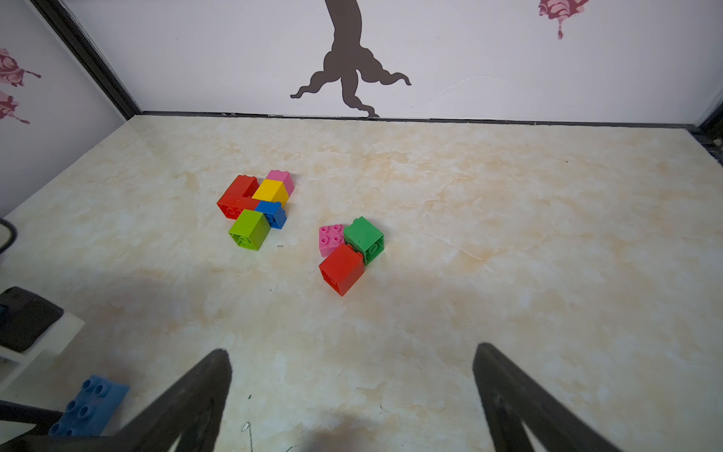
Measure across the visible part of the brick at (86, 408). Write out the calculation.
Real size: about 3.7 cm
Edges: (74, 399), (107, 424)
Size in the image = sqrt((107 - 74)^2 + (424 - 399)^2) = 41 px
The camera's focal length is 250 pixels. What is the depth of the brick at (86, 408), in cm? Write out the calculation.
Distance from the camera = focal length * real size / size in the image = 250 * 3.7 / 41 = 22.6 cm
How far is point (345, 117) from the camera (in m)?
0.559
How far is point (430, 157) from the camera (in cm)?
42.1
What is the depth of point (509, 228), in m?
0.323
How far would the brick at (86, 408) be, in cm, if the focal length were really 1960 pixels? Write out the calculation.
Distance from the camera = focal length * real size / size in the image = 1960 * 3.7 / 41 = 176.9 cm
